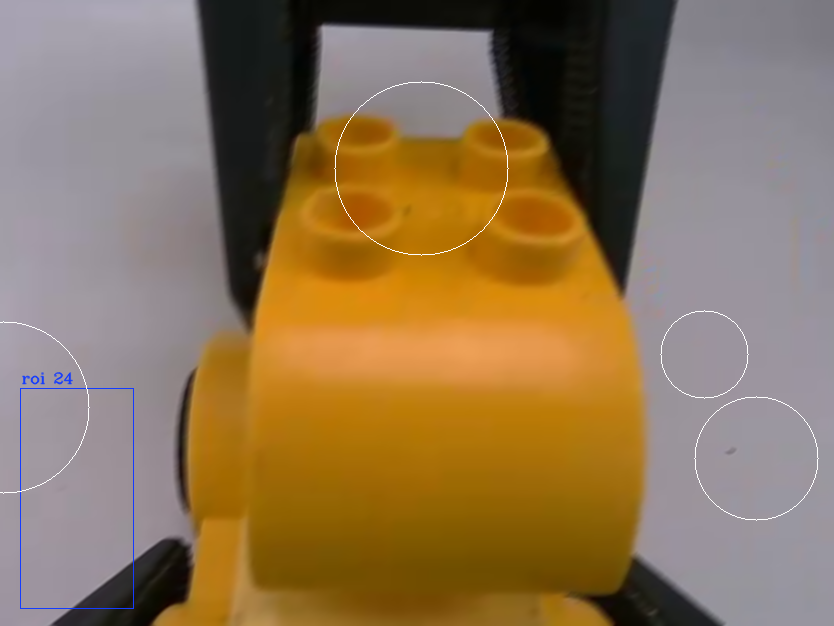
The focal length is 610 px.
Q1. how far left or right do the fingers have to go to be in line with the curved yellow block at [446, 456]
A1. 0.2 in to the right

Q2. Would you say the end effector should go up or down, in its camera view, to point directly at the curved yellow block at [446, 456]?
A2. Up

